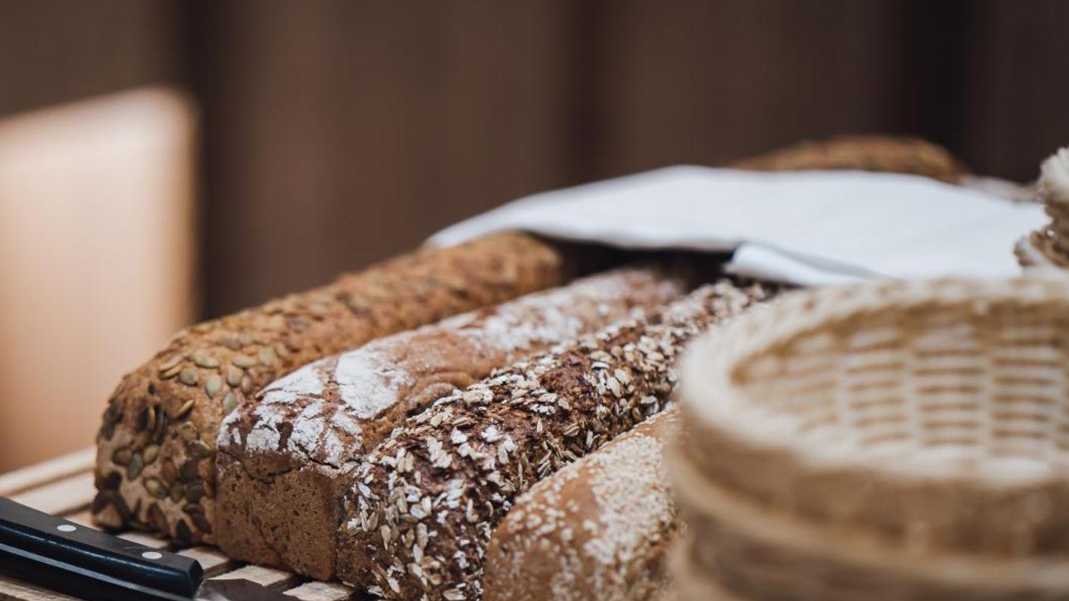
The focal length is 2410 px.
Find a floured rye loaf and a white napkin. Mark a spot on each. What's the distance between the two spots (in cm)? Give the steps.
Floured rye loaf: pixel (375, 397), depth: about 113.1 cm
White napkin: pixel (784, 222), depth: about 130.2 cm
Offset across the image: about 24.2 cm
Depth offset = 130.2 - 113.1 = 17.1 cm
Straight-line distance = sqrt(offset across the image^2 + depth offset^2) = sqrt(24.2^2 + 17.1^2) = 29.6 cm
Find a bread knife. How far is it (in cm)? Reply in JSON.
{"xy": [248, 600], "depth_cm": 101.0}
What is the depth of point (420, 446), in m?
1.07
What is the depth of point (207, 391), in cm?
115.5
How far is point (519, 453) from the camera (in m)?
1.07
